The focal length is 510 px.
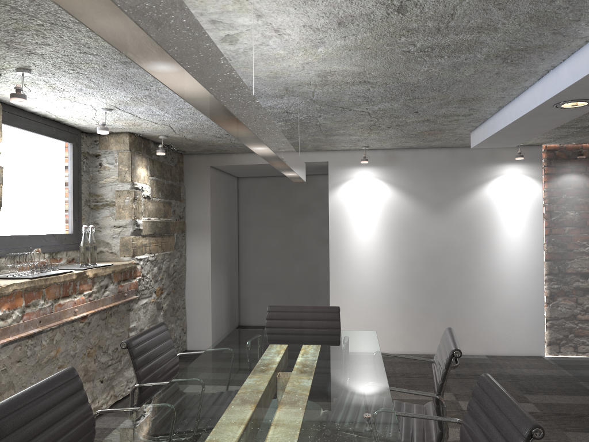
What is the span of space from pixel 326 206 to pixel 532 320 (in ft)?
9.29

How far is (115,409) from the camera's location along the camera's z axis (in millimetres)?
1950

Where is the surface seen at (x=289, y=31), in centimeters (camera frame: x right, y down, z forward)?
(-2, -77, 208)

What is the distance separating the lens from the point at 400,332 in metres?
5.34

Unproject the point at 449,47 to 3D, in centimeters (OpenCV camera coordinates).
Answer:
(70, -78, 229)

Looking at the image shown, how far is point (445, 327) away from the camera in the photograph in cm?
529

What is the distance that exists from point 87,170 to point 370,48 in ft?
9.40

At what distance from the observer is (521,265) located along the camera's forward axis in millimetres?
5210

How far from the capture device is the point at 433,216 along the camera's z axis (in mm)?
5310

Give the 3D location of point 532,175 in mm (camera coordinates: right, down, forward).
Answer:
(2434, -461, 5207)

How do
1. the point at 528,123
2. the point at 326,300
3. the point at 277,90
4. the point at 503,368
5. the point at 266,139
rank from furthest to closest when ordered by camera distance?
the point at 326,300
the point at 503,368
the point at 528,123
the point at 277,90
the point at 266,139

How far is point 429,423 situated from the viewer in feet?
7.73

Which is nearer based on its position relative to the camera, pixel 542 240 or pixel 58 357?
pixel 58 357

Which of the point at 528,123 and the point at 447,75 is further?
the point at 528,123

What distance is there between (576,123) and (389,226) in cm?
198

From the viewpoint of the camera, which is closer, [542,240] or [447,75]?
[447,75]

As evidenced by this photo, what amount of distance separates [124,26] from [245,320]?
6.45m

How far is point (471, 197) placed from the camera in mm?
5273

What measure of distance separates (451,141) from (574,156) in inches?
42.1

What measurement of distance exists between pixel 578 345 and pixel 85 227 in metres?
4.15

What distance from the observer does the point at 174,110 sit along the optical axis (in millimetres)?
3485

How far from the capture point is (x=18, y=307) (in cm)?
275

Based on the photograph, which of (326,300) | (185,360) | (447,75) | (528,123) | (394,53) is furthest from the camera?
(326,300)
